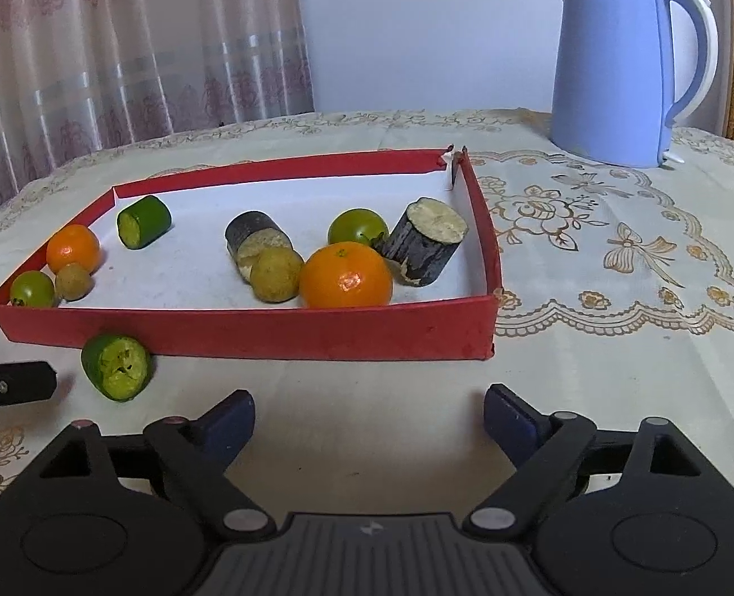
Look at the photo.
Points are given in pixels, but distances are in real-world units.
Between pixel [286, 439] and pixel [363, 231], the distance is 12 centimetres.
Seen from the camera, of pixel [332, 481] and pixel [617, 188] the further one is pixel [617, 188].
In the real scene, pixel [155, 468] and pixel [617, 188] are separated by 40 centimetres, point to point.
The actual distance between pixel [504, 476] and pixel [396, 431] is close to 4 centimetres.
